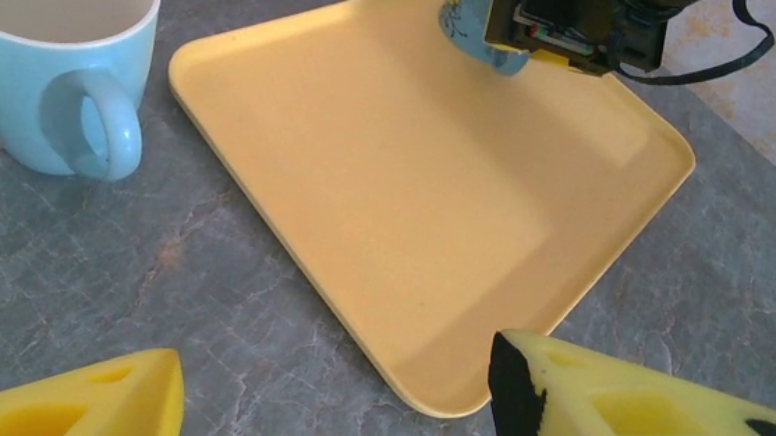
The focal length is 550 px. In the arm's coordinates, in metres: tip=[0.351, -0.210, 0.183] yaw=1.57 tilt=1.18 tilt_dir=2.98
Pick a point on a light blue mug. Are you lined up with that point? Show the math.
Light blue mug: at (49, 45)
Going straight down, the gripper lands: below the image
Offset right in the image ≈ -0.086 m
Offset up in the image ≈ 0.126 m
Image right, in the arm's axes = (cos(yaw), sin(yaw)) = (cos(1.57), sin(1.57)) = (0.001, 1.000)
Image up, in the arm's axes = (-sin(yaw), cos(yaw)) = (-1.000, 0.001)
Move = offset right × image right + offset up × image up = -0.086 × (0.001, 1.000) + 0.126 × (-1.000, 0.001) = (-0.126, -0.086) m
Target = tip + move = (0.351, -0.210) + (-0.126, -0.086) = (0.225, -0.296) m
Length of the move = √((-0.126)² + (-0.086)²) = 0.153 m
Lined up (within 0.02 m)? 0.153 ≥ 0.02, so no
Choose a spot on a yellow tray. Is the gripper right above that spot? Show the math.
Yellow tray: at (445, 184)
Going straight down, the gripper lands: below the image
Offset right in the image ≈ 0.139 m
Offset up in the image ≈ 0.189 m
Image right, in the arm's axes = (cos(yaw), sin(yaw)) = (cos(1.57), sin(1.57)) = (0.001, 1.000)
Image up, in the arm's axes = (-sin(yaw), cos(yaw)) = (-1.000, 0.001)
Move = offset right × image right + offset up × image up = 0.139 × (0.001, 1.000) + 0.189 × (-1.000, 0.001) = (-0.189, 0.139) m
Target = tip + move = (0.351, -0.210) + (-0.189, 0.139) = (0.162, -0.071) m
Length of the move = √((-0.189)² + 0.139²) = 0.235 m
Lined up (within 0.02 m)? 0.235 ≥ 0.02, so no
